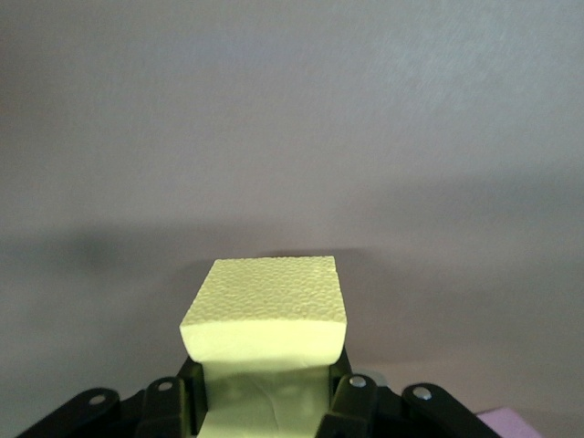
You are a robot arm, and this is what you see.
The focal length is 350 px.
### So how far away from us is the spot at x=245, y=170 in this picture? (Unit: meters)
about 0.205 m

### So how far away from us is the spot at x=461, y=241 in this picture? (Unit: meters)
about 0.211 m

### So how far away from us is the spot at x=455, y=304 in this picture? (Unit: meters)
about 0.219 m

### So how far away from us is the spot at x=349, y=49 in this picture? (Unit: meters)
about 0.192 m

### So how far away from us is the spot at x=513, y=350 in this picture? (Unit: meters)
about 0.224 m

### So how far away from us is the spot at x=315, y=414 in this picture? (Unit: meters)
about 0.126 m

